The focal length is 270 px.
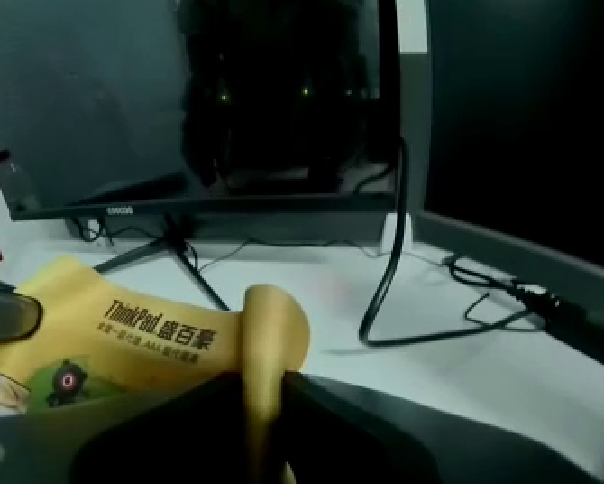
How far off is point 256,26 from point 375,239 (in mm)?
287

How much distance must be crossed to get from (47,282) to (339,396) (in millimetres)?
205

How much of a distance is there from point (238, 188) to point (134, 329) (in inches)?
6.28

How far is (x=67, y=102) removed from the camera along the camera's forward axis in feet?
0.74

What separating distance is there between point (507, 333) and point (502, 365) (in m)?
0.04

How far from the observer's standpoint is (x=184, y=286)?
319mm

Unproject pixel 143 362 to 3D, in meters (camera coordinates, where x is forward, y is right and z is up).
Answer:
(0.128, -0.087, -0.067)

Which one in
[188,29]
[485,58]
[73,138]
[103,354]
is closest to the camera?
[485,58]

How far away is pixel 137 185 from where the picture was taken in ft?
0.87

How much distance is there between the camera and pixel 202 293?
30.5 centimetres

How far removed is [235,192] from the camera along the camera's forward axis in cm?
25.5

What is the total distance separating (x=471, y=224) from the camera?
0.379 feet

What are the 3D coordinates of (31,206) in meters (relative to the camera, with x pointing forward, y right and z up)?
(0.309, -0.426, 0.059)

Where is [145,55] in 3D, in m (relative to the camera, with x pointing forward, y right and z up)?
(0.198, -0.140, 0.176)

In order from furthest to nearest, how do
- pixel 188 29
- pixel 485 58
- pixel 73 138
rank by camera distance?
pixel 73 138, pixel 188 29, pixel 485 58

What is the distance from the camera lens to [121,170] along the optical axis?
0.26 meters

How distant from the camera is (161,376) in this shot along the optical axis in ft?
0.41

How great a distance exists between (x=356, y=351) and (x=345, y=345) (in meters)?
0.01

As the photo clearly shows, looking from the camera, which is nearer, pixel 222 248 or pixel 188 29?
pixel 188 29

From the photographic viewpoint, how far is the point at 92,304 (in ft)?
0.47

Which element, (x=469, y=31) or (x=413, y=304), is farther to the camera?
(x=413, y=304)

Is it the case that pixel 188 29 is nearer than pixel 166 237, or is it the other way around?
pixel 188 29

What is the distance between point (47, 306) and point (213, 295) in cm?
16.5
